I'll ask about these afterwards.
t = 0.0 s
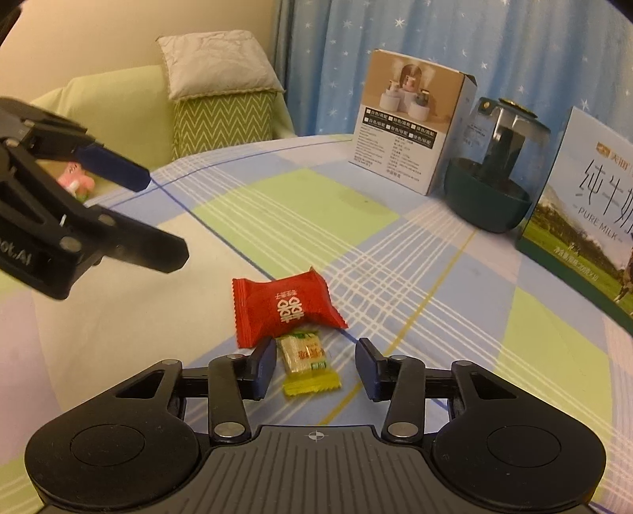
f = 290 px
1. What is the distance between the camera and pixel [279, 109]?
107.7cm.
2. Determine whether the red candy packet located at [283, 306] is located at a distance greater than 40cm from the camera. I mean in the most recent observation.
No.
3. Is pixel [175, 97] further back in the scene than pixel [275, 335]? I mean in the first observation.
Yes.
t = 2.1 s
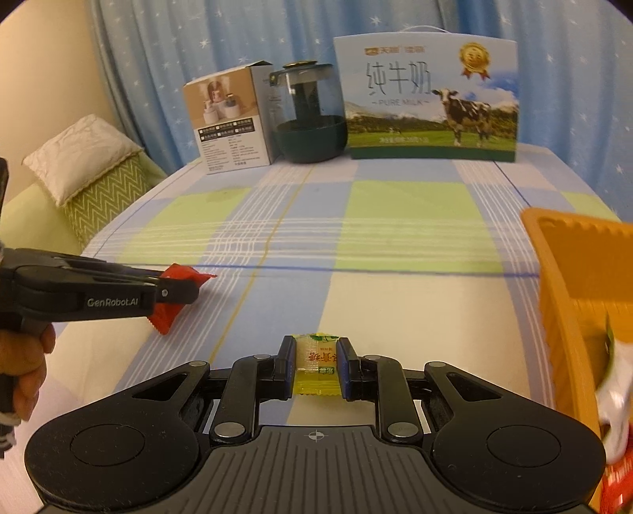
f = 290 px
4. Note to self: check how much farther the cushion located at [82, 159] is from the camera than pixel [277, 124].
35.9cm.
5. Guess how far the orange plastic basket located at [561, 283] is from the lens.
11.5cm.
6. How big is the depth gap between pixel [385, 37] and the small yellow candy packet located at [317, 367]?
18.4cm.
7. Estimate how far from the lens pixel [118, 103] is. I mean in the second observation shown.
102.7cm.
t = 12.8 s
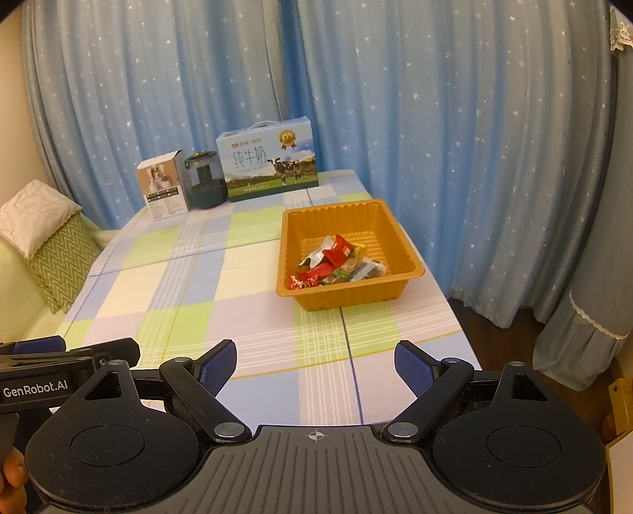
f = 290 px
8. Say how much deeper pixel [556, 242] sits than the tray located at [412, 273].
57.5cm.
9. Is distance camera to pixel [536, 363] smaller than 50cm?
No.
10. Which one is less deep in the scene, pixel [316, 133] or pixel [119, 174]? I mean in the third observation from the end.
Pixel [119, 174].
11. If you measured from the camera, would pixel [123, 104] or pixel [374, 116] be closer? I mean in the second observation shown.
Pixel [374, 116].
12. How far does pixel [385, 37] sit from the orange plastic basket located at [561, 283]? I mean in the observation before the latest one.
38.7cm.
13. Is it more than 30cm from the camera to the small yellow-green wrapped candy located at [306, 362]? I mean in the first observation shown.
No.
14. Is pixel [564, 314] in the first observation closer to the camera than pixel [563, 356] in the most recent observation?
Yes.
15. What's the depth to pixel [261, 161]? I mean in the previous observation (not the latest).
48.3cm.
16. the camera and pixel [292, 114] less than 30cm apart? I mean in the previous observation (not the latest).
No.
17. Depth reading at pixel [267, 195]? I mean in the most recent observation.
86.3cm.
